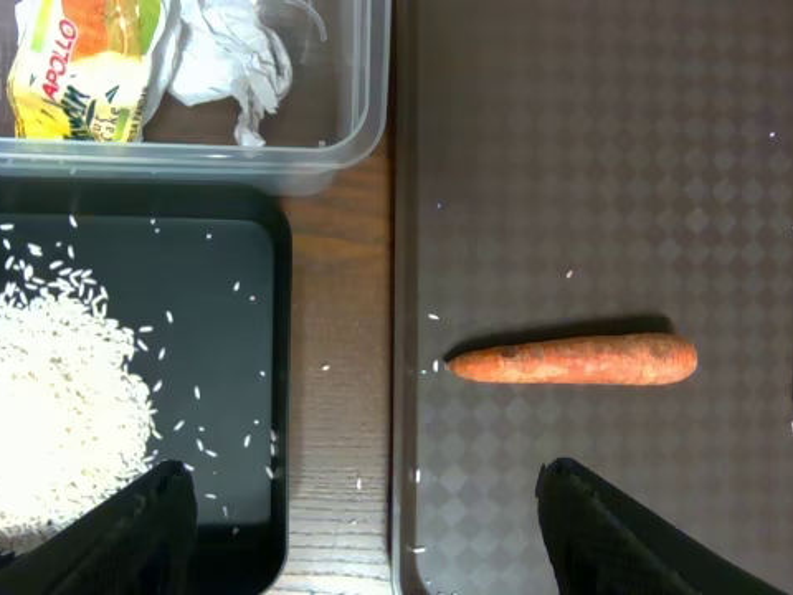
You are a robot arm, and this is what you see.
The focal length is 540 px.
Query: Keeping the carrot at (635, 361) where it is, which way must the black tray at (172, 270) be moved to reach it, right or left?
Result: right
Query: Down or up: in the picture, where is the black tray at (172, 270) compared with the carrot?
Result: up
